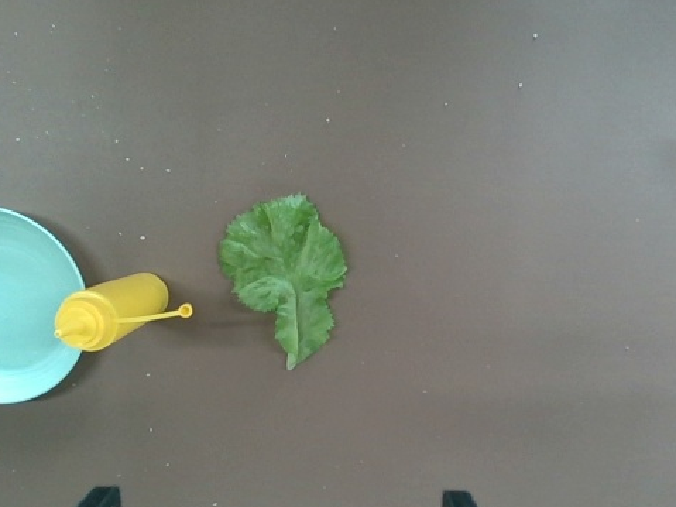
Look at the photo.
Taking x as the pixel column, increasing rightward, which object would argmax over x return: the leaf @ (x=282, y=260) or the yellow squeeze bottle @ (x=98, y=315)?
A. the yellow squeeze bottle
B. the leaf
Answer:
B. the leaf
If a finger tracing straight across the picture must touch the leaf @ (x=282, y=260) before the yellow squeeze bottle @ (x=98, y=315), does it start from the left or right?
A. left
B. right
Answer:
B. right
